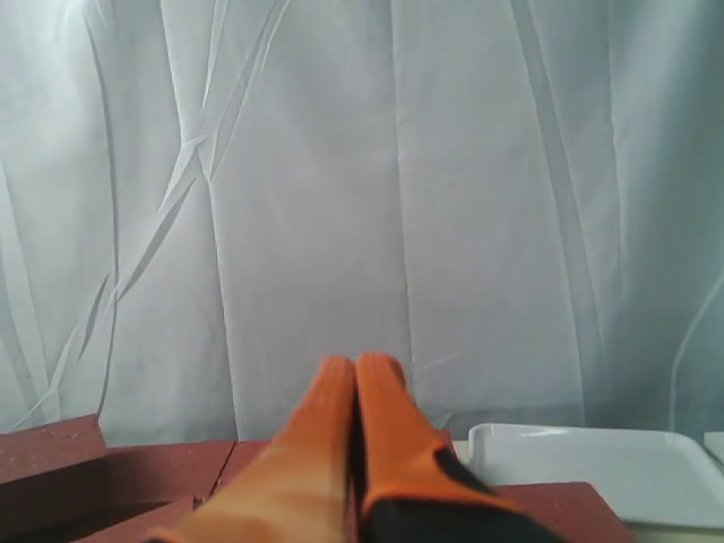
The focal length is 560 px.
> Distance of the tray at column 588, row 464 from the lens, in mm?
around 635 mm
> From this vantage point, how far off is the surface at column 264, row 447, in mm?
around 613 mm
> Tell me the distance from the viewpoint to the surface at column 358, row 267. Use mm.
around 728 mm
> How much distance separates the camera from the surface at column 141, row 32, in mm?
around 700 mm
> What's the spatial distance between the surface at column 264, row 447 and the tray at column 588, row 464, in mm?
around 364 mm
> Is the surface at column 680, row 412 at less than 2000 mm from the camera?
yes
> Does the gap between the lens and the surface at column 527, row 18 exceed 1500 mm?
no
